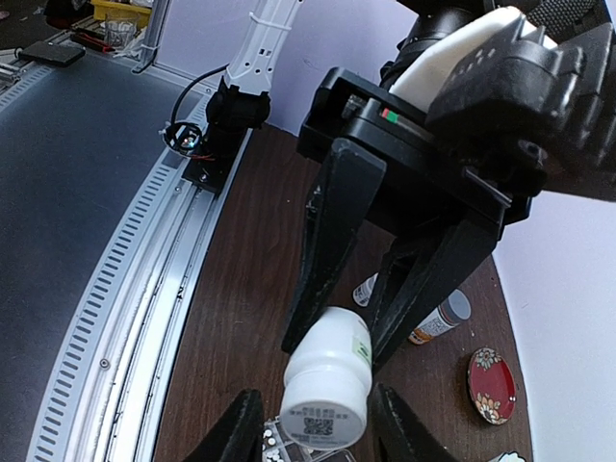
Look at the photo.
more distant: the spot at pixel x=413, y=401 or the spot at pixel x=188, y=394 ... spot at pixel x=413, y=401
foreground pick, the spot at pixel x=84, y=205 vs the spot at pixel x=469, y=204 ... spot at pixel x=469, y=204
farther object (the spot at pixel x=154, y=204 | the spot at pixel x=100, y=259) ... spot at pixel x=154, y=204
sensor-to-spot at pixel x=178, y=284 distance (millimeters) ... 383
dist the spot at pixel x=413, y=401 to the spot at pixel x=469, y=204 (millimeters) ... 436
